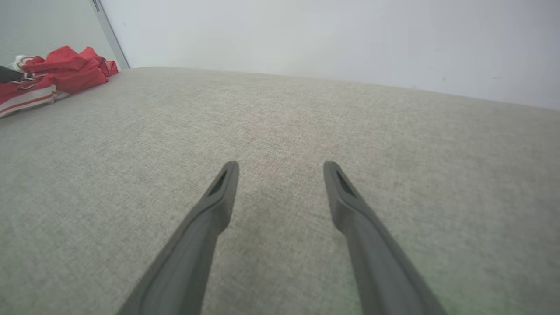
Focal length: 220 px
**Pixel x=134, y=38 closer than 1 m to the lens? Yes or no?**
yes

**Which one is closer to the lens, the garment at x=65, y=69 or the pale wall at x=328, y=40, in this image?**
the garment

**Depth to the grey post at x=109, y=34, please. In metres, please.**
0.734 m

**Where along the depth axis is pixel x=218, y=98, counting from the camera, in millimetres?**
227 mm

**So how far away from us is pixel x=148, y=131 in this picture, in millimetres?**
180 mm

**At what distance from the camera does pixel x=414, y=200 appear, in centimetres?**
10.5 cm

